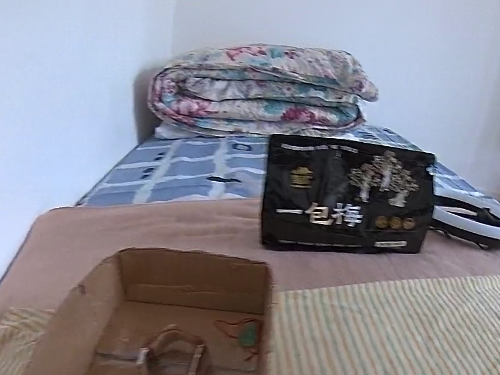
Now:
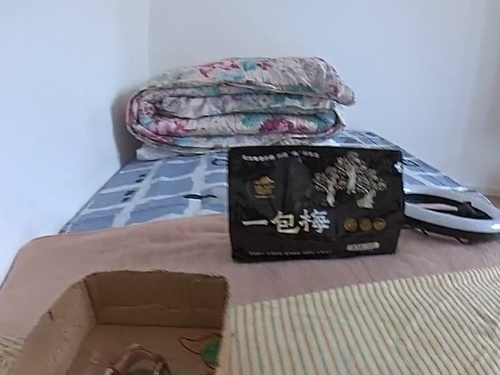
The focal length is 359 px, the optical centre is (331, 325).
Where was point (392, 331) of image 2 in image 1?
[420, 328]
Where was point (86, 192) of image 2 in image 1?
[104, 166]
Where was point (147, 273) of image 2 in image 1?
[186, 253]
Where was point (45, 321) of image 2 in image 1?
[76, 294]
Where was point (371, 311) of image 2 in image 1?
[400, 308]
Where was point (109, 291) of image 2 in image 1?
[142, 268]
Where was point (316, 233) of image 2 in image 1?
[348, 227]
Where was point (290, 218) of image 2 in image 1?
[324, 210]
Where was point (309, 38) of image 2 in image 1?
[335, 30]
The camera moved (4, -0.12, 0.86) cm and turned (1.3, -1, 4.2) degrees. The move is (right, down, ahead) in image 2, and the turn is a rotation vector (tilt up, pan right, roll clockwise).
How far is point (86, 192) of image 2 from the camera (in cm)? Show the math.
Match in image 1: (104, 166)
Lens distortion: too large to triangulate
Depth ≈ 71.0 cm
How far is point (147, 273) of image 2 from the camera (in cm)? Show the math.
Match in image 1: (186, 253)
Lens distortion: too large to triangulate
Depth ≈ 30.6 cm
